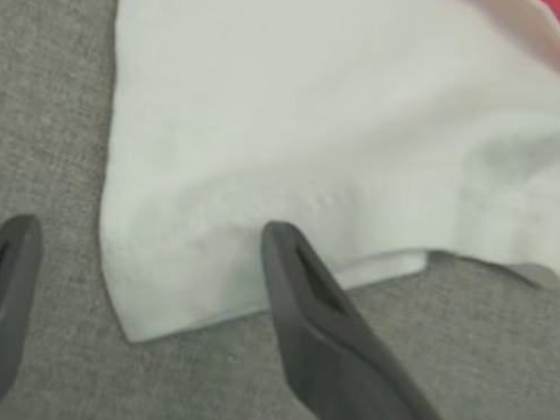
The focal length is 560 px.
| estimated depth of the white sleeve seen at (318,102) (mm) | 126 |
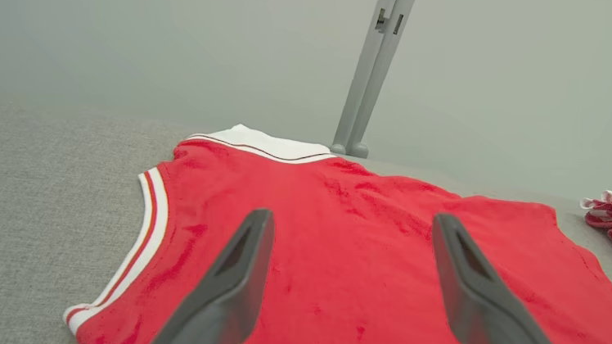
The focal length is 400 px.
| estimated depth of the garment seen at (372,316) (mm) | 239 |
